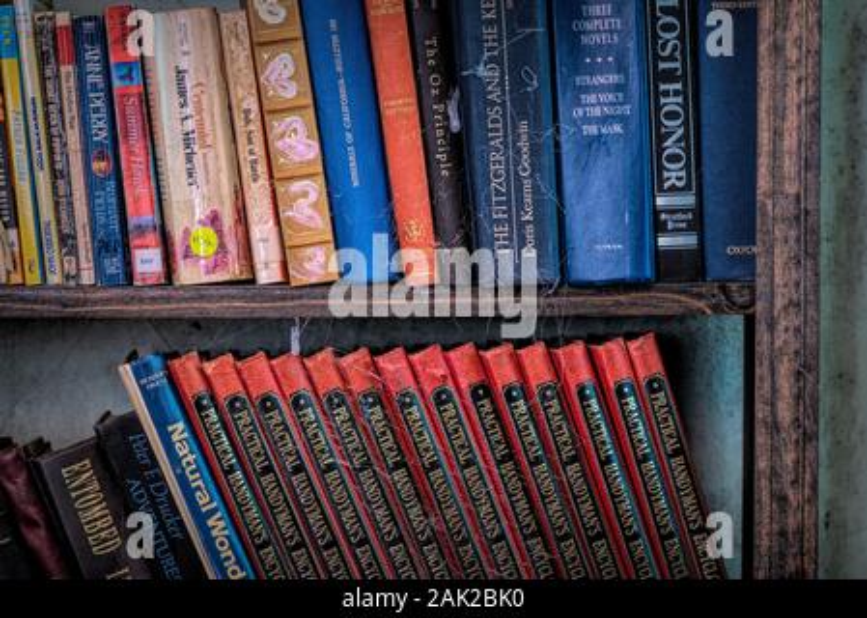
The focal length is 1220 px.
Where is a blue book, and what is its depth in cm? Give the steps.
Pixel: (101, 153)
Edge pixels: (87, 18), (112, 284)
Size in the image = √((112 − 87)² + (284 − 18)²) = 267 px
True size ≈ 16.9 cm
Distance from the camera = focal length × true size / size in the image = 1220 × 16.9 / 267 = 77.2 cm
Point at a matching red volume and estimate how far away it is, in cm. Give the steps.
Pixel: (674, 452)
Edge pixels: (640, 338), (711, 578)
Size in the image = √((711 − 640)² + (578 − 338)²) = 250 px
True size ≈ 15.7 cm
Distance from the camera = focal length × true size / size in the image = 1220 × 15.7 / 250 = 76.6 cm
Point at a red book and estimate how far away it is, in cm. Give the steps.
Pixel: (136, 153)
Edge pixels: (116, 6), (151, 284)
Size in the image = √((151 − 116)² + (284 − 6)²) = 280 px
True size ≈ 17.7 cm
Distance from the camera = focal length × true size / size in the image = 1220 × 17.7 / 280 = 77.1 cm
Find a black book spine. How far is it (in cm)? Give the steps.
Pixel: (147, 495)
Edge pixels: (109, 416), (188, 578)
Size in the image = √((188 − 109)² + (578 − 416)²) = 180 px
True size ≈ 11.8 cm
Distance from the camera = focal length × true size / size in the image = 1220 × 11.8 / 180 = 80.0 cm
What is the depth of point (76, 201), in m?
0.774
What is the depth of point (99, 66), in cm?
76.1
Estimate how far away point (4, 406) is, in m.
0.950
